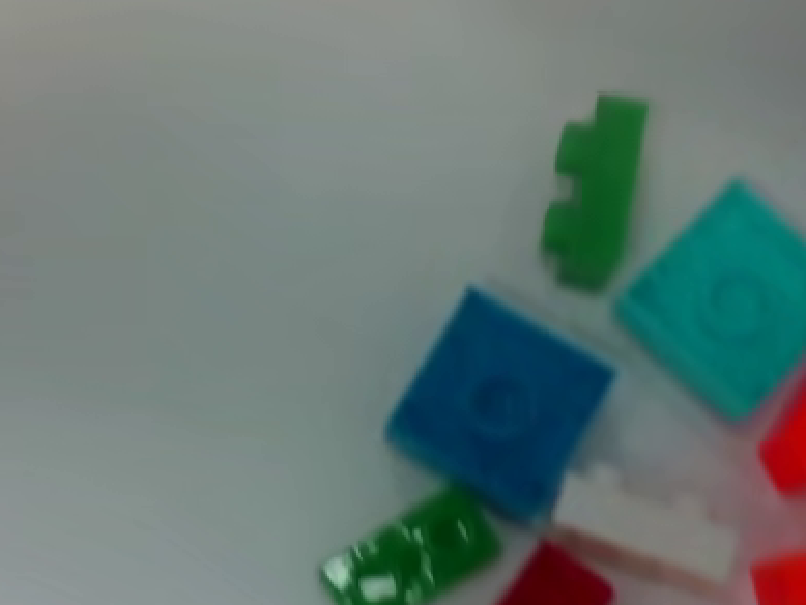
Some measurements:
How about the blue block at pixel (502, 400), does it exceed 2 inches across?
No.

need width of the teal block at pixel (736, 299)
I'd estimate 1.3 inches.

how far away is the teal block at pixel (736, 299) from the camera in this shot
I'd estimate 9.2 inches.

